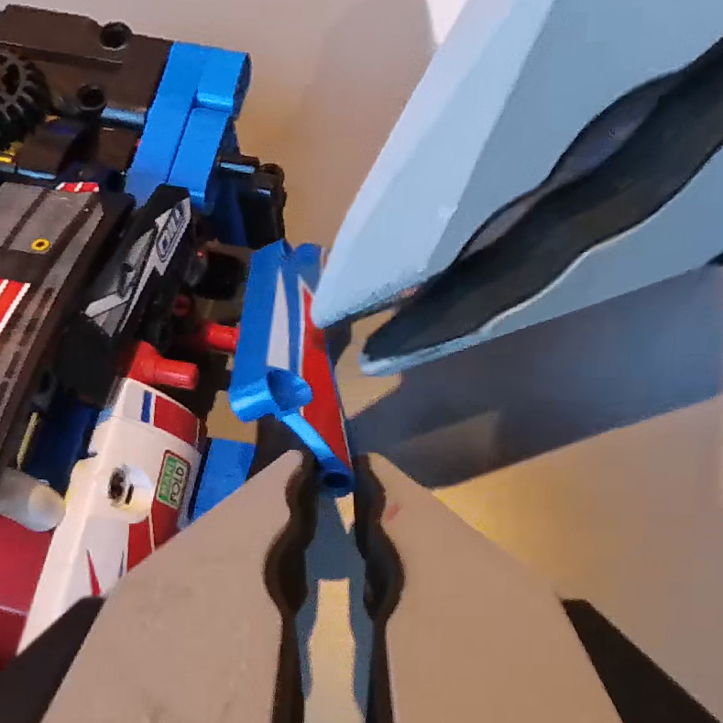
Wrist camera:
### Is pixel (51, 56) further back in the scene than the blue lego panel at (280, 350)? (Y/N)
Y

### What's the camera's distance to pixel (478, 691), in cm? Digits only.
7.6

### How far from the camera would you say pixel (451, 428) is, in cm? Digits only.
18.6

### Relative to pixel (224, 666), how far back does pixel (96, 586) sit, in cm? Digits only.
4.3

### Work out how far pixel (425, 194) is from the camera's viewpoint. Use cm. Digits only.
12.5

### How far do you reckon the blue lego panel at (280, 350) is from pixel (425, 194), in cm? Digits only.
3.7

